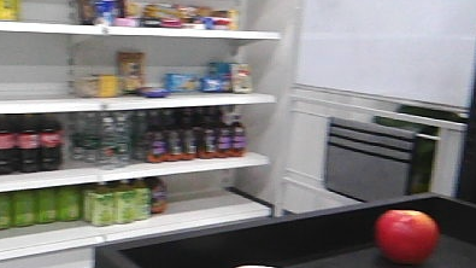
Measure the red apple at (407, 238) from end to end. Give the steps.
Real size ≈ 8.5 cm
Edge pixels: (407, 210), (407, 263)
Size in the image = 263 - 210 = 53 px
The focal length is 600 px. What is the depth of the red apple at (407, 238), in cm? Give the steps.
Depth = focal length * real size / size in the image = 600 * 8.5 / 53 = 96.2 cm
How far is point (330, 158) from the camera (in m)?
2.40
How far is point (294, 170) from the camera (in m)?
2.67
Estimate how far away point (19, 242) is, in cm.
246.3
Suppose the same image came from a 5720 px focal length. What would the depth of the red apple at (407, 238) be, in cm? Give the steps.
Depth = focal length * real size / size in the image = 5720 * 8.5 / 53 = 917.4 cm
